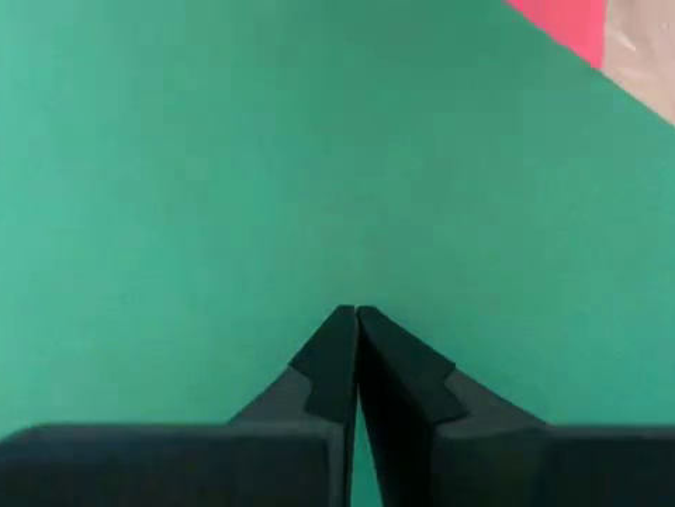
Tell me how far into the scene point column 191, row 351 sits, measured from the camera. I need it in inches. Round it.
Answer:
5 inches
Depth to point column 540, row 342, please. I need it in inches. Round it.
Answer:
5 inches
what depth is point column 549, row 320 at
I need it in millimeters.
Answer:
119 millimeters
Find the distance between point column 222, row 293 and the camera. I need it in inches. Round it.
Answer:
5 inches
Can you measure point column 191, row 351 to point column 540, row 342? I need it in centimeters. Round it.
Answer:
9 centimeters
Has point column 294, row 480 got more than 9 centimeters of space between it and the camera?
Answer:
No
